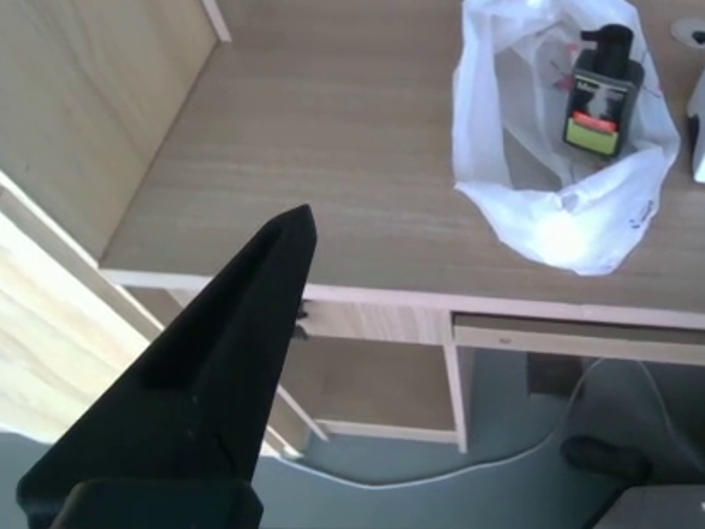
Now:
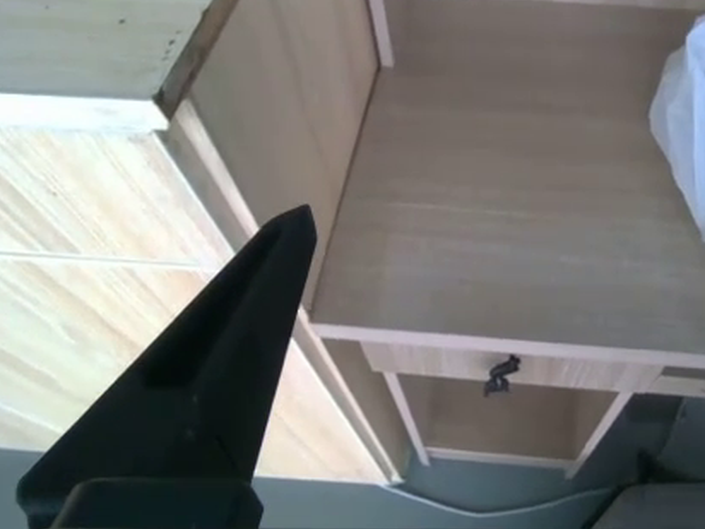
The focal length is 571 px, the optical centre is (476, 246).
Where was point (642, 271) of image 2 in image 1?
[420, 221]
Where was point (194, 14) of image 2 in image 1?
out of view
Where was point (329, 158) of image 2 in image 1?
[128, 117]
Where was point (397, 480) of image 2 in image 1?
[293, 453]
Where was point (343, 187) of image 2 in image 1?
[157, 148]
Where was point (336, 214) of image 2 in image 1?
[146, 173]
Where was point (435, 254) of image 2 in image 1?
[230, 207]
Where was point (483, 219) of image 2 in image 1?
[282, 177]
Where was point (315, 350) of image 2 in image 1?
[119, 296]
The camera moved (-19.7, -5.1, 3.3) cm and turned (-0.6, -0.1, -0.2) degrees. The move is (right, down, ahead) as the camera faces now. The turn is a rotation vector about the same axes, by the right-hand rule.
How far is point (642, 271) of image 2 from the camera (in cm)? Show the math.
Match in image 1: (420, 221)
Lens distortion: small
Without the rotation = (420, 221) rotated by (0.6, 0.1, 0.2) degrees = (421, 215)
Parallax in x = 421 - 642 = -221 px
Pixels from centre = 421 - 476 = -55 px
Depth = (focal length · move right - pixels from centre · move ahead) / parallax = (571 · (-19.7) - (-55) · 3.3) / (-221) = (-11248.7 - (-181.5)) / (-221) = -11067.2 / (-221) = 50.1 cm
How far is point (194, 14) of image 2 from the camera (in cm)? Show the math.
Match in image 1: out of view, so can't triangulate
Depth ≈ 28.2 cm
